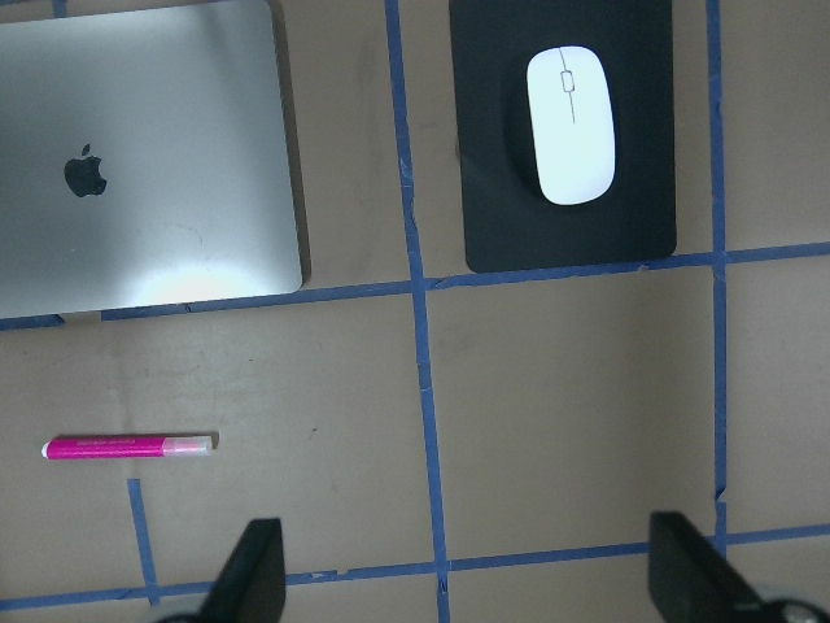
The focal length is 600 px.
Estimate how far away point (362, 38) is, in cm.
44.7
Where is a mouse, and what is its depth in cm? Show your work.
Location: (571, 126)
Endpoints: (563, 47), (579, 204)
Size in the image = sqrt((579 - 563)^2 + (204 - 47)^2) = 158 px
True size: about 11.2 cm
Distance = focal length * true size / size in the image = 600 * 11.2 / 158 = 42.5 cm
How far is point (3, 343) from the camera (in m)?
0.48
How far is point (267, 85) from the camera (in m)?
0.44
